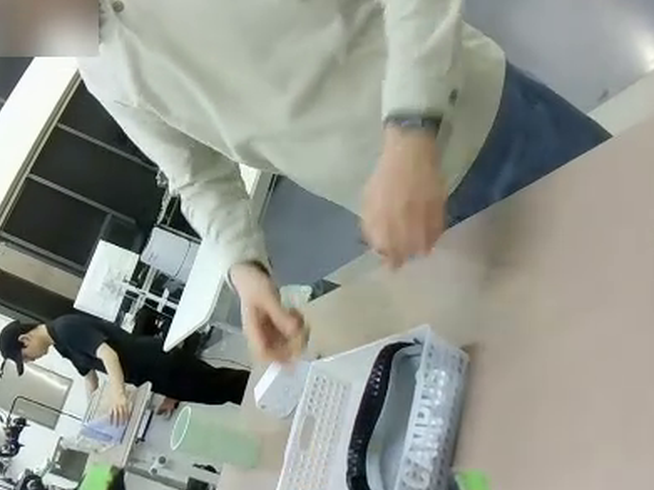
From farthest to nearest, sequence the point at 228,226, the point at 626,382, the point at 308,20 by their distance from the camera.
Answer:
the point at 228,226 → the point at 308,20 → the point at 626,382

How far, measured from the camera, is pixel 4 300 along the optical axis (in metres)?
4.869

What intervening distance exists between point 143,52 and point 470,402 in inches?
24.45

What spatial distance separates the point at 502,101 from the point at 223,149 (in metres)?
0.406

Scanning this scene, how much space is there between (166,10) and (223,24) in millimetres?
76

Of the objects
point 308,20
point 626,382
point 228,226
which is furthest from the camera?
point 228,226

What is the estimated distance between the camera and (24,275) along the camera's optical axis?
15.950ft

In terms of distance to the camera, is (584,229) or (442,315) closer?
(584,229)

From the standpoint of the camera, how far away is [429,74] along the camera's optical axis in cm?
61.1

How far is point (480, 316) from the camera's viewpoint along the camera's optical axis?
2.638ft

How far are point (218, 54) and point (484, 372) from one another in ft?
1.715

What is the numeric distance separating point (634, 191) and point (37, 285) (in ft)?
16.991

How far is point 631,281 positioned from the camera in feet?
1.815

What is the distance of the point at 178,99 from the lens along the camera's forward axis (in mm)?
812

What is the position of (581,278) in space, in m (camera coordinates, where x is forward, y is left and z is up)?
(0.630, -0.279, -0.031)

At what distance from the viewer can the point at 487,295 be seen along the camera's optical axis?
2.650 feet

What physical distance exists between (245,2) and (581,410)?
0.591 m

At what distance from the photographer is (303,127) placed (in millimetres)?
797

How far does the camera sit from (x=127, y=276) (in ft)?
13.965

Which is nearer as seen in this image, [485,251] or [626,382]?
[626,382]

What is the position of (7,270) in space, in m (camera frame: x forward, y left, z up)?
(4.829, 2.780, -0.183)

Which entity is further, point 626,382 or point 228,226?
point 228,226

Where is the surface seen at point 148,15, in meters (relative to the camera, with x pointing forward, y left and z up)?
(0.724, 0.220, 0.299)
